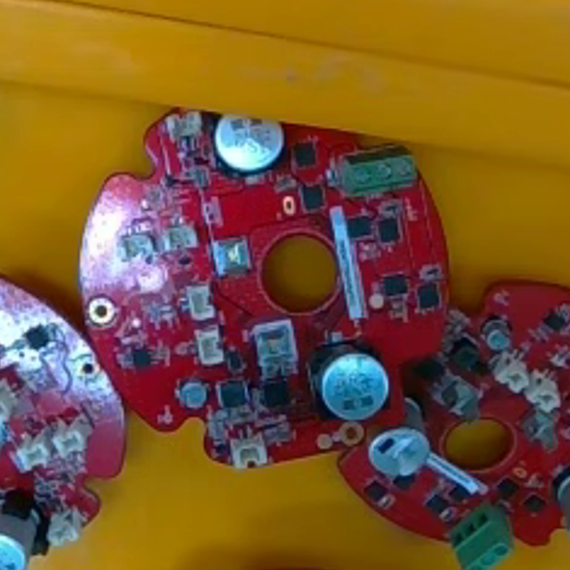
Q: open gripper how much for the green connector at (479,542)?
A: 1.9 cm.
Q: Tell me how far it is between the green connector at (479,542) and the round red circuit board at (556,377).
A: 5.5 cm.
